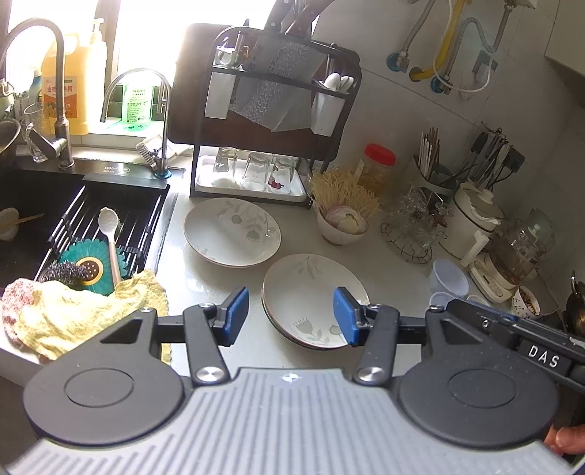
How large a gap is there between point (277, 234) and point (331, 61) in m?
0.38

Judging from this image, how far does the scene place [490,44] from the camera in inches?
18.60

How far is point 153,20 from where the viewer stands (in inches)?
20.51

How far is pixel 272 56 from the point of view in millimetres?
426

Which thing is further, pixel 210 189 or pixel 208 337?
pixel 210 189

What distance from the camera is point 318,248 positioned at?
0.59 m

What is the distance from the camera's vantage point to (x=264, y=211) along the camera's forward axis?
0.57 metres

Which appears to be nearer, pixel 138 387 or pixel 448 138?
pixel 138 387

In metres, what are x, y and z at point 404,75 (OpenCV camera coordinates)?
(0.305, -0.423, 0.619)

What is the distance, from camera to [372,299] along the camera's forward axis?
0.53 metres

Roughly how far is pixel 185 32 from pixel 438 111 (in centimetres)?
72.8

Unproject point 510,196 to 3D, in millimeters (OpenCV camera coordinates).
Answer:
(1054, -166, 1012)

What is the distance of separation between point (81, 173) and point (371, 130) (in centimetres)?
79.3

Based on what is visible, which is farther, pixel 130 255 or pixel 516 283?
pixel 516 283

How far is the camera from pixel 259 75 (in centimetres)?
44.3

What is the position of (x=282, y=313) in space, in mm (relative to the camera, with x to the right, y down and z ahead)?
(-16, 133, 427)

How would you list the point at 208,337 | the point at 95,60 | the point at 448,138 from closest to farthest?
1. the point at 208,337
2. the point at 95,60
3. the point at 448,138

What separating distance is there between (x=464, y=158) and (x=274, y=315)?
85.0 centimetres

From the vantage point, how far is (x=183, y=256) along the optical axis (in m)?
0.47

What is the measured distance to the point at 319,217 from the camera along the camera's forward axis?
1.887 feet

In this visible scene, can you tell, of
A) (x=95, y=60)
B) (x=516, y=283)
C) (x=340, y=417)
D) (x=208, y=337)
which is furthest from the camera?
(x=516, y=283)

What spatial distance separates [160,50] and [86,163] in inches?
14.82

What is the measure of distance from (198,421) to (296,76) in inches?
20.95
